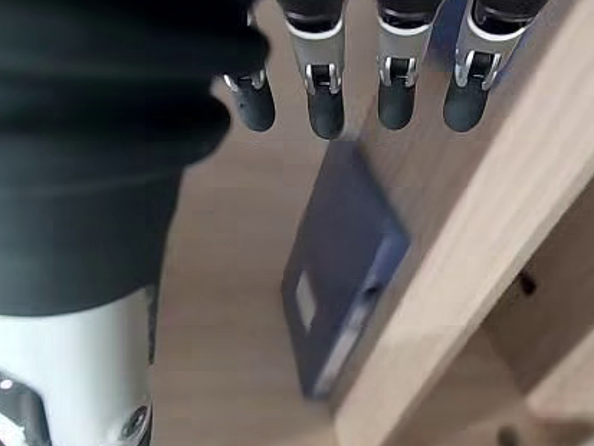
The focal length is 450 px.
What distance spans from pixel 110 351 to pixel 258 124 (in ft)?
0.42

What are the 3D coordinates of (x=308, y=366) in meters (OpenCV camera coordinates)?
(0.015, 0.194, 0.613)

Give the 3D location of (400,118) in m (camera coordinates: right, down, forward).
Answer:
(0.042, -0.042, 0.184)

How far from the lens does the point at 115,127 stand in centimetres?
4.5

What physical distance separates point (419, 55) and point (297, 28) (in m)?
0.05

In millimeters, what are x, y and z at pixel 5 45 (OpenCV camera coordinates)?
(-24, -15, 38)

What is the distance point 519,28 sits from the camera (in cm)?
12.1

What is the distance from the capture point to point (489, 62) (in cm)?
13.8

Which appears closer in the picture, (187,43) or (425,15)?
(187,43)

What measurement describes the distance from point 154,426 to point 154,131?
0.57 meters

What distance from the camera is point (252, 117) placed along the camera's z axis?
16.3 cm

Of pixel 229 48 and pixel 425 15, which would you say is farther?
pixel 425 15

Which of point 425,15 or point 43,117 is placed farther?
point 425,15

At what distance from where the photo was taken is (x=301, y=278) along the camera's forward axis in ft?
2.12

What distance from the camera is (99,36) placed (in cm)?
4.2

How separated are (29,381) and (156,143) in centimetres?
2.9

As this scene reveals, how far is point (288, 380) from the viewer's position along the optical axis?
0.64 meters

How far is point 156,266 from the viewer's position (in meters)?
0.06

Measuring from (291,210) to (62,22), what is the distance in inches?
25.51

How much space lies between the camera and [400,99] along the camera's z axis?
167 millimetres
